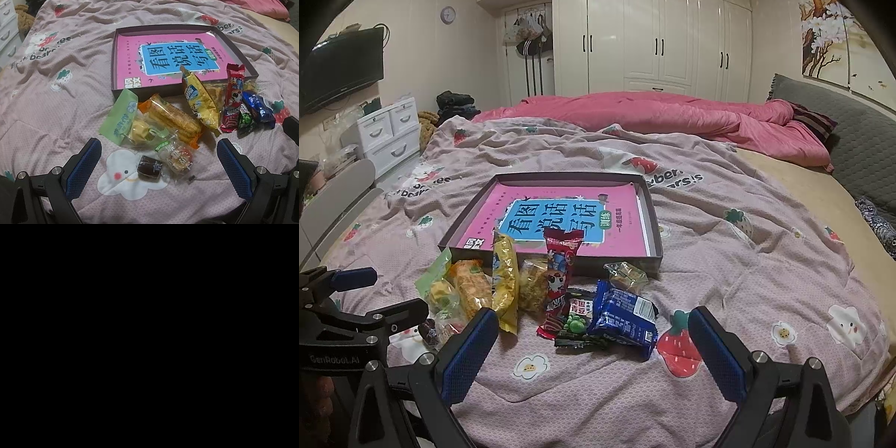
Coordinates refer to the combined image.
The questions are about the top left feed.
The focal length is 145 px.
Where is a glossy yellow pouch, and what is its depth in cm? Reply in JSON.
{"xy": [201, 103], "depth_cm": 20.1}
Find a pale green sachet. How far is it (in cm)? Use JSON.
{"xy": [119, 117], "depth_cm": 20.3}
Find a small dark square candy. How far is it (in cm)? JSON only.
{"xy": [150, 170], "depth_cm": 16.6}
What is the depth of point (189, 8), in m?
0.492
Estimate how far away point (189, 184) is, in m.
0.170
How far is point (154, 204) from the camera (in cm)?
15.4
